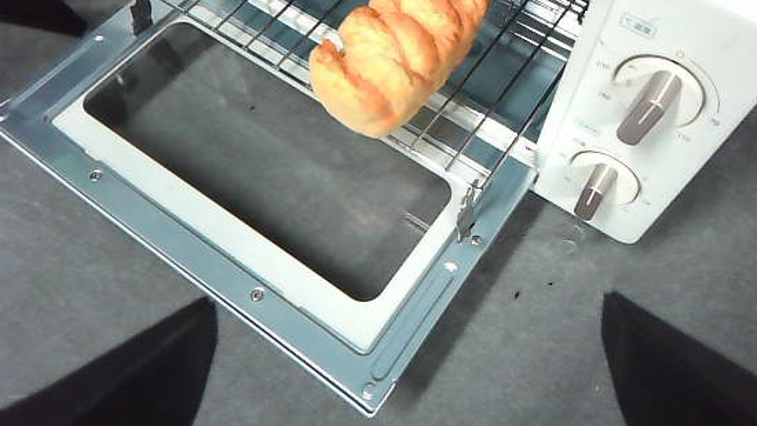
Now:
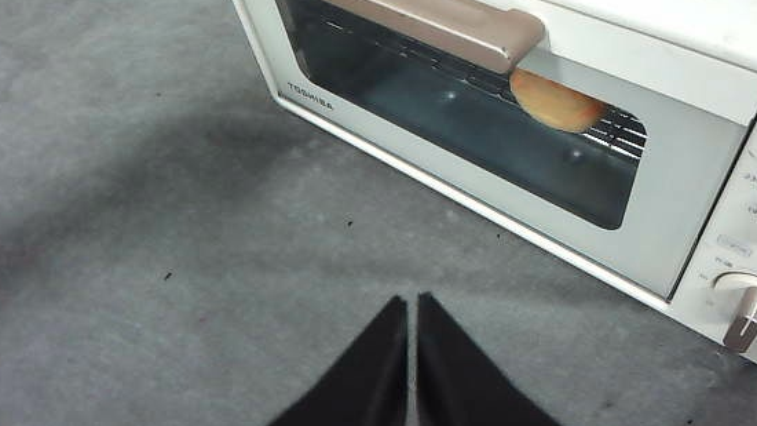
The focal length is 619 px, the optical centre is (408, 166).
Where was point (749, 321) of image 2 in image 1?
[594, 192]
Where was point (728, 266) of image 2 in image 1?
[582, 146]
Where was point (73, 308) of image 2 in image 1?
out of view
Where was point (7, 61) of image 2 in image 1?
out of view
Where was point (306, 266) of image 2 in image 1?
[208, 150]
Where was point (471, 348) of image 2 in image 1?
on the gripper
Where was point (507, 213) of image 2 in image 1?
hidden
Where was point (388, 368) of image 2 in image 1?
on the gripper
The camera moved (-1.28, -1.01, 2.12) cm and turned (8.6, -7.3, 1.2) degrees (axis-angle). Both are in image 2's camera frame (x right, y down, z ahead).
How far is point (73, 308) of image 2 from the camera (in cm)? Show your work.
In image 1: out of view, so can't triangulate
Depth by eye ≈ 40.2 cm
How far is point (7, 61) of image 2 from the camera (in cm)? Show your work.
In image 1: out of view, so can't triangulate
Depth by eye ≈ 56.7 cm
